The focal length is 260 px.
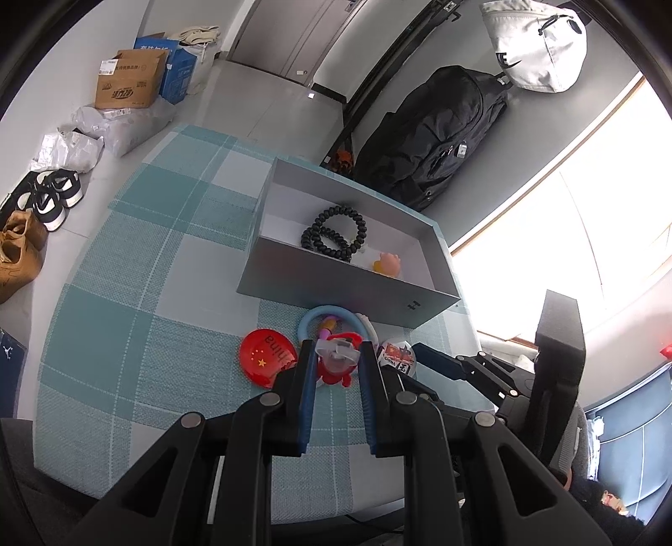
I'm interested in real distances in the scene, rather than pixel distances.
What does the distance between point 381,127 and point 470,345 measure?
594 millimetres

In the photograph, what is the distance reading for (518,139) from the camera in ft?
1.196

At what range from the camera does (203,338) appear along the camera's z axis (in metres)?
0.151

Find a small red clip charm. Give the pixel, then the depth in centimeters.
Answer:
(338, 363), 11.2 centimeters

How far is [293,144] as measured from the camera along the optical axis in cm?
115.7

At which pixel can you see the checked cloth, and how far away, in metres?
(126, 294), 0.132 metres

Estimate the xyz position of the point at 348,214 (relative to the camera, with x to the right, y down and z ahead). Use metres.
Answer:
(0.013, -0.069, 0.239)

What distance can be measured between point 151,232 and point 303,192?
13.7 centimetres

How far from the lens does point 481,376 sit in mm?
185

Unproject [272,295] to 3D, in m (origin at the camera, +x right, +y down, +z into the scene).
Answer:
(-0.046, 0.007, 0.187)

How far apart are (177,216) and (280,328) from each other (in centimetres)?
12.8

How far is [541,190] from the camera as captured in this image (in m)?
0.359

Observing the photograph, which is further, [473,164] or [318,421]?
[473,164]

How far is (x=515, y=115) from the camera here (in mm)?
366

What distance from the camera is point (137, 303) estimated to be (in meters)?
0.135

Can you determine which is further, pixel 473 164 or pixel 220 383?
pixel 473 164

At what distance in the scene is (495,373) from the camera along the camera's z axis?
0.625ft

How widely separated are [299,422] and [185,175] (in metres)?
0.245

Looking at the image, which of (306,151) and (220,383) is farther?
(306,151)
